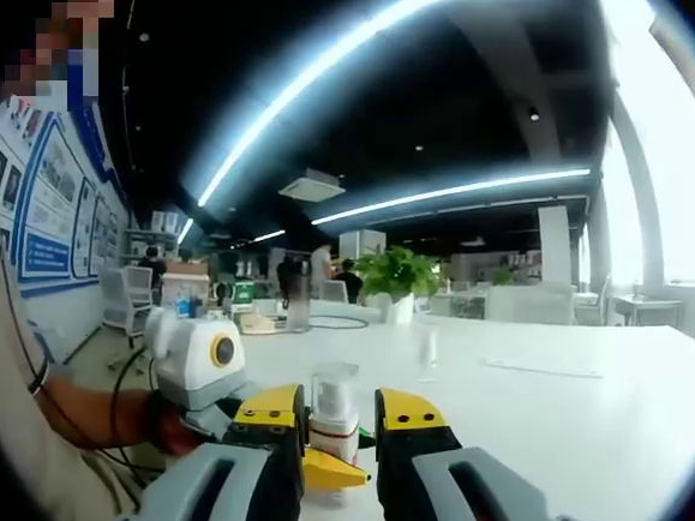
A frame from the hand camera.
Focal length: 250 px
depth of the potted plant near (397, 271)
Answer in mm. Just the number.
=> 935
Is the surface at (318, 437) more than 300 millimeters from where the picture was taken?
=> nope
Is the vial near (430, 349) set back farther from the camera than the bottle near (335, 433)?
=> yep
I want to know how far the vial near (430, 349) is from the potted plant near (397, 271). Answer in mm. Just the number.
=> 635
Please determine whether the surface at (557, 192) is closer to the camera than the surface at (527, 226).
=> yep
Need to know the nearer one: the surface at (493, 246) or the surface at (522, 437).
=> surface at (522, 437)
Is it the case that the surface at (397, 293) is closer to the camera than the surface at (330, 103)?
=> yep
